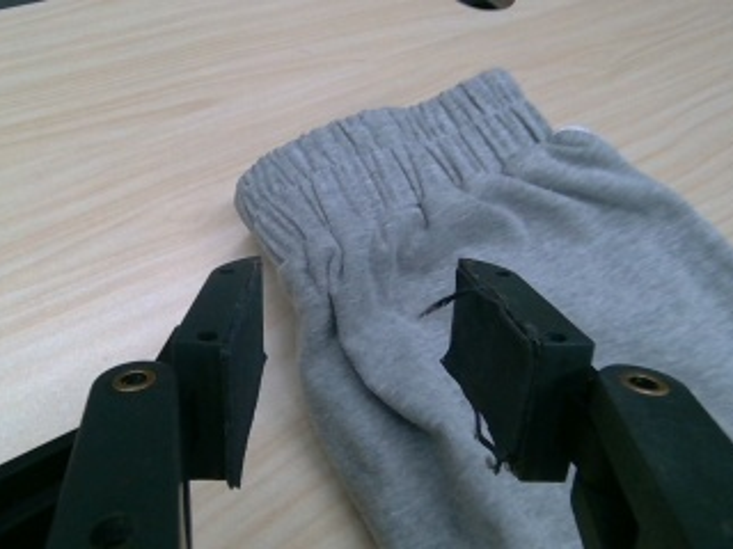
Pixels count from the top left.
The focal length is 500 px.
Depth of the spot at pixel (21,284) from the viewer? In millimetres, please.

183 mm from the camera.

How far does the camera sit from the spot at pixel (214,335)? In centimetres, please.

The spot at pixel (214,335) sits about 7.6 cm away.

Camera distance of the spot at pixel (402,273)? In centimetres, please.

Around 18.8 cm.

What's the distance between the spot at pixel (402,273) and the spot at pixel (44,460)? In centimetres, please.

I get 14.0 cm.

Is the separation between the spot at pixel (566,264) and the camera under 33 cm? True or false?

True

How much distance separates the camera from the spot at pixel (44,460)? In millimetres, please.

Maybe 62 mm.

